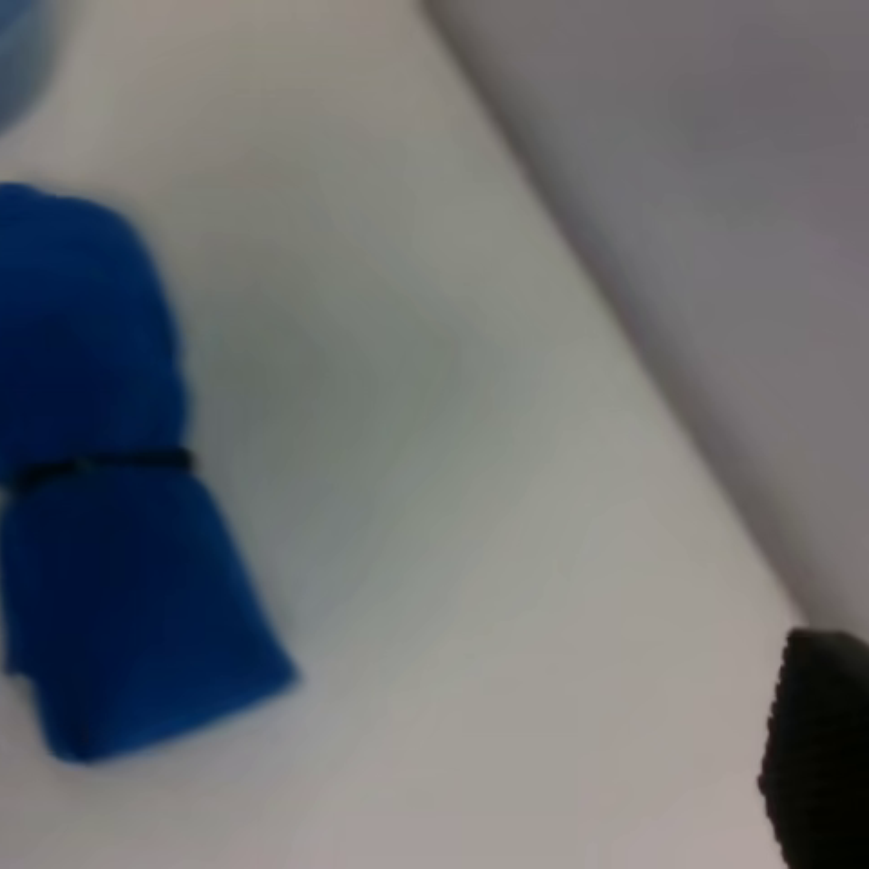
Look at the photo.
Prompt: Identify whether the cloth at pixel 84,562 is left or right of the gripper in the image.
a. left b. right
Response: a

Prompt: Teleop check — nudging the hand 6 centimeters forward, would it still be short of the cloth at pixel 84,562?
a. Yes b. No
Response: a

